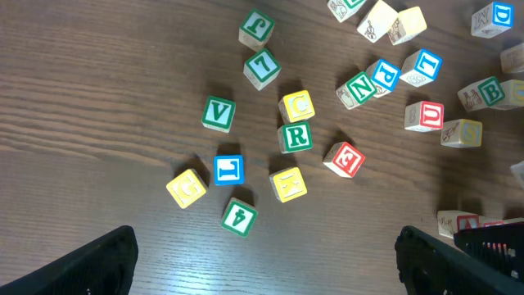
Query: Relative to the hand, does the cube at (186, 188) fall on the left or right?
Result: Left.
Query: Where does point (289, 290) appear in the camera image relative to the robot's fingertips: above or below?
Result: Below.
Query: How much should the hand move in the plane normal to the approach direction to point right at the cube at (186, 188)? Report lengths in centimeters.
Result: 7.9 centimeters left and 8.4 centimeters down.
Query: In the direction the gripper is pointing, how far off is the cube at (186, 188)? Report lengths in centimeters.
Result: Approximately 15.4 centimeters.
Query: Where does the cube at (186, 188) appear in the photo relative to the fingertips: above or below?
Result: Above.
